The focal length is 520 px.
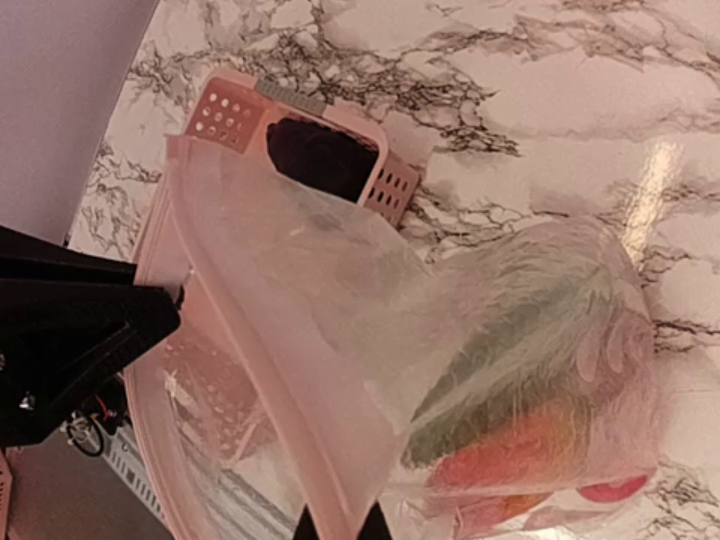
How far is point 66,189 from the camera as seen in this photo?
0.699m

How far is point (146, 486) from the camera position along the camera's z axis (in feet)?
1.833

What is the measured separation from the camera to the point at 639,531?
31.4 cm

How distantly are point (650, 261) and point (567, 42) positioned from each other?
7.19 inches

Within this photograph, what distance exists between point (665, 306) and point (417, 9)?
0.328 meters

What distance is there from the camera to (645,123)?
335 millimetres

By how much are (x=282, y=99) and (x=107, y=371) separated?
11.44 inches

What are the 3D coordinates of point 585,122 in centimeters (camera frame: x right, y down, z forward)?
(17.3, -11.0, 35.8)

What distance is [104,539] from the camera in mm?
601

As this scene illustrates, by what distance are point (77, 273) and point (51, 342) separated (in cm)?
3.0

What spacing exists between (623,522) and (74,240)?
0.738m

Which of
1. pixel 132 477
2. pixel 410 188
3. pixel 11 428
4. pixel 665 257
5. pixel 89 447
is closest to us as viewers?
pixel 11 428

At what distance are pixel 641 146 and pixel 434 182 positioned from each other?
6.62 inches

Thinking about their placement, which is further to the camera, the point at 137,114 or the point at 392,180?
the point at 137,114

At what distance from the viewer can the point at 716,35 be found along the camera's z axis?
1.003 feet

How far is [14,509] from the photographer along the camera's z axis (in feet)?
2.458

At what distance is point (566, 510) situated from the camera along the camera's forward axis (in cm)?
34.0

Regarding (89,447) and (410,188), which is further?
(89,447)

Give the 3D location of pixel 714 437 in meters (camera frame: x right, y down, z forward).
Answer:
(0.252, 0.120, 0.297)

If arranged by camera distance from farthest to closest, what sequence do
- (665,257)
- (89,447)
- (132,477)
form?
(89,447) → (132,477) → (665,257)

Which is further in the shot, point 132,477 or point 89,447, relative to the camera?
point 89,447

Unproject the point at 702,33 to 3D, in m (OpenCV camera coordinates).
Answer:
(0.269, -0.176, 0.311)

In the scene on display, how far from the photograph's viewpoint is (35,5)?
1.768 feet
